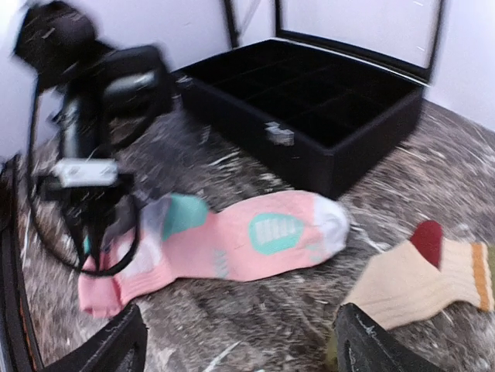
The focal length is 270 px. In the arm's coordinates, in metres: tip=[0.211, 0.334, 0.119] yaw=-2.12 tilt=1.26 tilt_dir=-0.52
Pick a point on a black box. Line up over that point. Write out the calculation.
Black box: at (320, 114)
Where the gripper would land: (256, 363)
Gap right in the image ≈ 0.094 m
Gap up in the image ≈ 0.250 m
Image right, in the arm's axes = (cos(yaw), sin(yaw)) = (cos(-2.12), sin(-2.12)) = (-0.522, -0.853)
Image up, in the arm's axes = (-sin(yaw), cos(yaw)) = (0.853, -0.522)
Move = gap right · image right + gap up · image up = 0.094 · (-0.522, -0.853) + 0.250 · (0.853, -0.522) = (0.164, -0.211) m
Target = tip + move = (0.211, 0.334) + (0.164, -0.211) = (0.375, 0.123) m
Length of the move = √(0.164² + (-0.211)²) = 0.267 m
Already lined up (within 0.02 m)? 0.267 ≥ 0.02, so no
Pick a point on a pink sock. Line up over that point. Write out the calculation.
Pink sock: at (272, 234)
Where the gripper would land: (256, 363)
Gap right in the image ≈ 0.019 m
Gap up in the image ≈ 0.108 m
Image right, in the arm's axes = (cos(yaw), sin(yaw)) = (cos(-2.12), sin(-2.12)) = (-0.522, -0.853)
Image up, in the arm's axes = (-sin(yaw), cos(yaw)) = (0.853, -0.522)
Move = gap right · image right + gap up · image up = 0.019 · (-0.522, -0.853) + 0.108 · (0.853, -0.522) = (0.082, -0.073) m
Target = tip + move = (0.211, 0.334) + (0.082, -0.073) = (0.293, 0.261) m
Length of the move = √(0.082² + (-0.073)²) = 0.110 m
Already lined up (within 0.02 m)? 0.110 ≥ 0.02, so no
